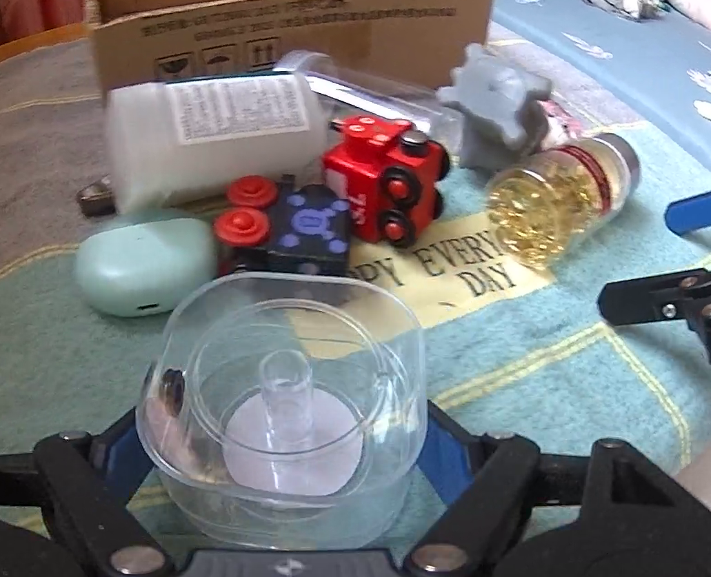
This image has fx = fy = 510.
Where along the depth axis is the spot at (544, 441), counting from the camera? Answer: 6.6 inches
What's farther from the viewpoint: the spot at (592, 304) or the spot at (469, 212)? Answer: The spot at (469, 212)
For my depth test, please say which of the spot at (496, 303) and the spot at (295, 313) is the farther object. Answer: The spot at (496, 303)
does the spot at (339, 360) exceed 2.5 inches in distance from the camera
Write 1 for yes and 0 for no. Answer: 1
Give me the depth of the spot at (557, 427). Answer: 6.8 inches
